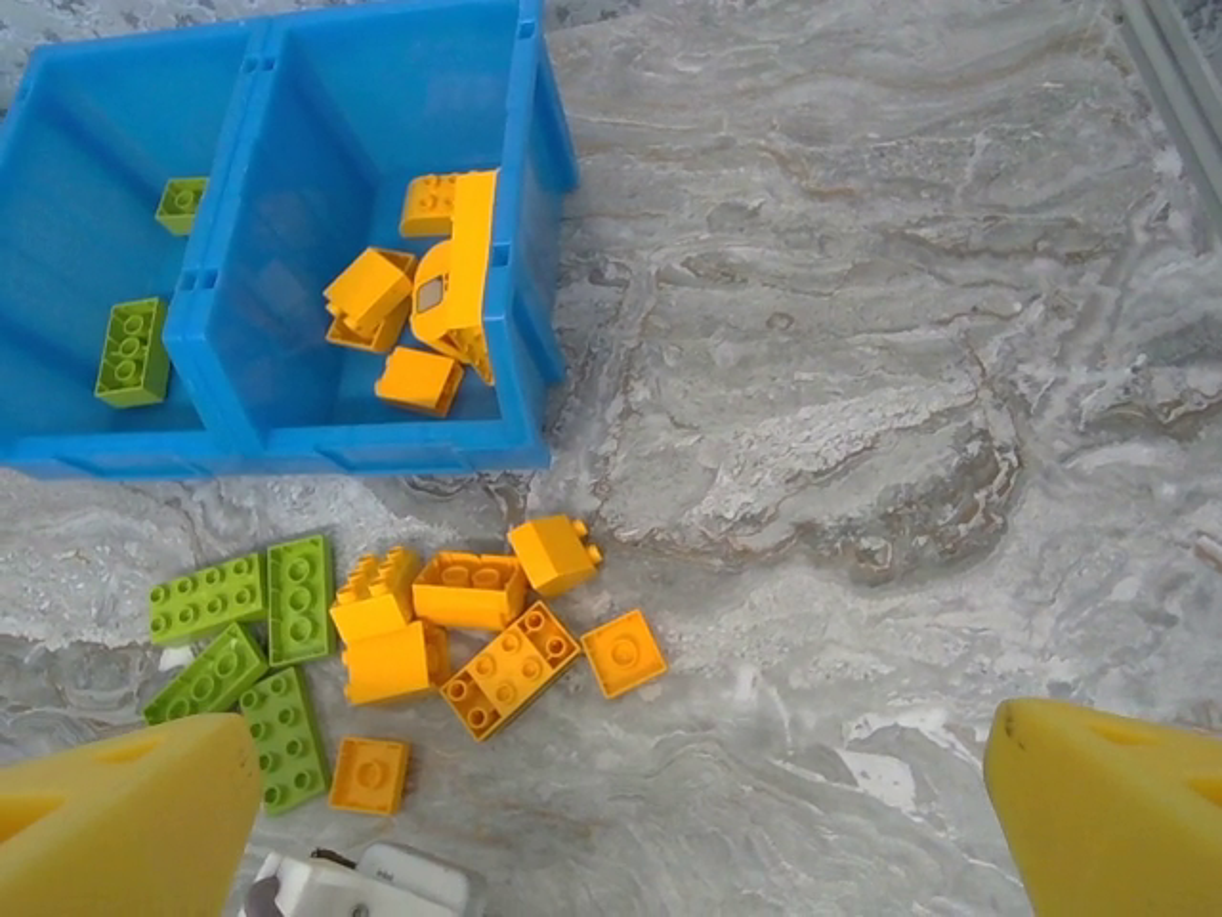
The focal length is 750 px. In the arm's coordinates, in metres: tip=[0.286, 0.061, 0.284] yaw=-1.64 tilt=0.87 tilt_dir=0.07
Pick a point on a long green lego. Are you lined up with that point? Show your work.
Long green lego: pixel (193, 606)
Going straight down, the gripper lands at: (723, 772)
Error right in the picture ≈ -0.265 m
Error up in the picture ≈ 0.084 m
Picture right, in the arm's axes = (cos(yaw), sin(yaw)) = (cos(-1.64), sin(-1.64)) = (-0.069, -0.998)
Picture up, in the arm's axes = (-sin(yaw), cos(yaw)) = (0.998, -0.069)
Move = error right × picture right + error up × picture up = -0.265 × (-0.069, -0.998) + 0.084 × (0.998, -0.069) = (0.102, 0.259) m
Target = tip + move = (0.286, 0.061) + (0.102, 0.259) = (0.388, 0.320) m
Length of the move = √(0.102² + 0.259²) = 0.278 m
Lined up (within 0.02 m)? 0.278 ≥ 0.02, so no
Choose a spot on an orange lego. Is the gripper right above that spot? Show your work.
Orange lego: pixel (621, 648)
Going straight down, the gripper lands at: (723, 772)
Error right in the picture ≈ -0.043 m
Error up in the picture ≈ 0.056 m
Picture right, in the arm's axes = (cos(yaw), sin(yaw)) = (cos(-1.64), sin(-1.64)) = (-0.069, -0.998)
Picture up, in the arm's axes = (-sin(yaw), cos(yaw)) = (0.998, -0.069)
Move = error right × picture right + error up × picture up = -0.043 × (-0.069, -0.998) + 0.056 × (0.998, -0.069) = (0.059, 0.039) m
Target = tip + move = (0.286, 0.061) + (0.059, 0.039) = (0.345, 0.100) m
Length of the move = √(0.059² + 0.039²) = 0.071 m
Lined up (within 0.02 m)? 0.071 ≥ 0.02, so no
